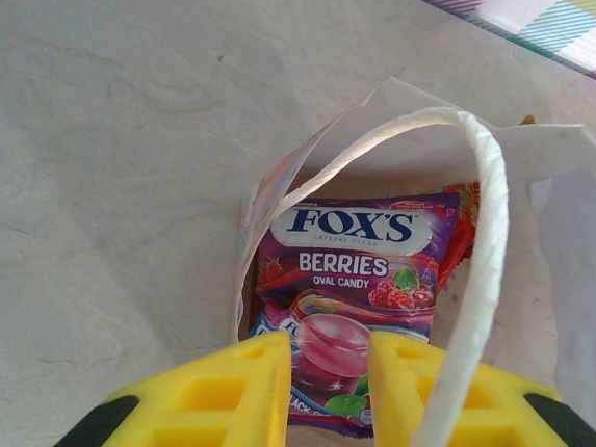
- How far is the purple candy pack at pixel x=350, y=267 in front of your fingers, counting only the direction they point?
- 0.12m
